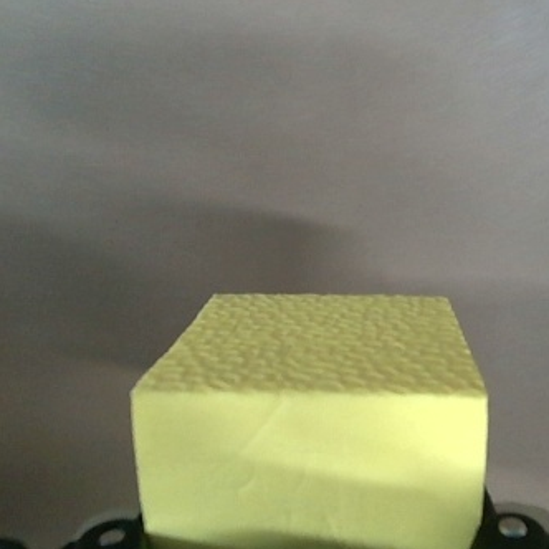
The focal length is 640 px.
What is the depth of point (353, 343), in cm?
12.6
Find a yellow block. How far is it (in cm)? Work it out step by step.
Position in the image: (310, 427)
Edge pixels: (136, 459), (483, 459)
Size in pixels = 483 - 136 = 347 px
Real size ~ 5.8 cm
Distance = focal length * real size / size in pixels = 640 * 5.8 / 347 = 10.7 cm
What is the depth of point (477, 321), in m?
0.240
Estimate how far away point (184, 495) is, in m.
0.106
